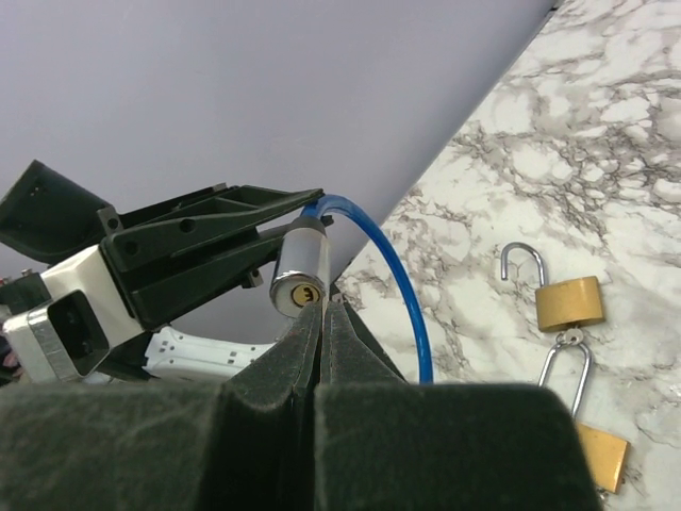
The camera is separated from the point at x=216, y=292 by 257 mm.
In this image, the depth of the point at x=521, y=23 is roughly 783 mm.
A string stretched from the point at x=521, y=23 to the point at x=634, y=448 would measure 746 mm.
